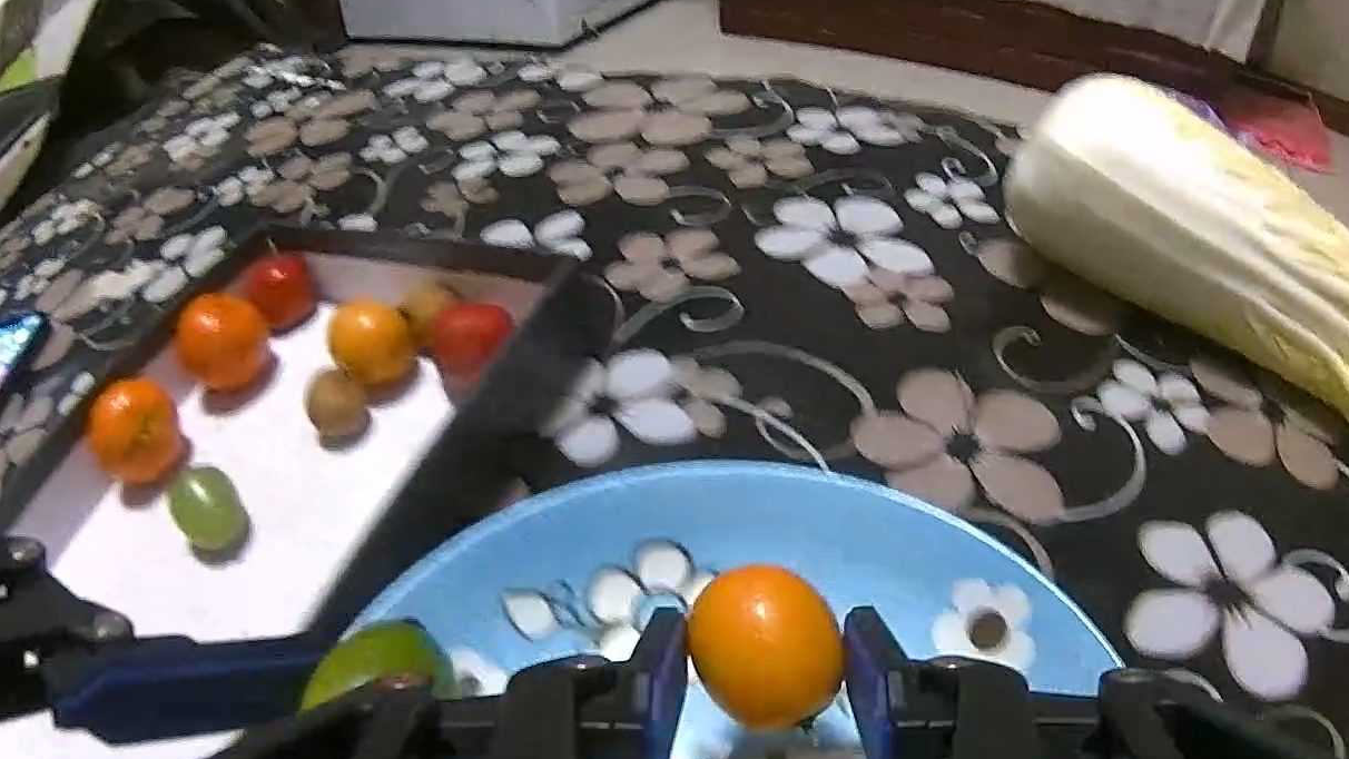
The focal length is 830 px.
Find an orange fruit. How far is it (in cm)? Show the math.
Location: (761, 637)
Edges: (731, 570), (800, 721)
Apparent size = √((800 − 731)² + (721 − 570)²) = 166 px
Actual size ≈ 2.9 cm
Distance = focal length × actual size ÷ apparent size = 830 × 2.9 ÷ 166 = 14.5 cm
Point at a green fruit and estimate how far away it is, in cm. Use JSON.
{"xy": [205, 506], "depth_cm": 22.9}
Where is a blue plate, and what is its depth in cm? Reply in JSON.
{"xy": [564, 572], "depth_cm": 21.7}
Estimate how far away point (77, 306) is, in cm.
36.4
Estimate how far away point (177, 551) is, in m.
0.241
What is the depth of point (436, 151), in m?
0.448
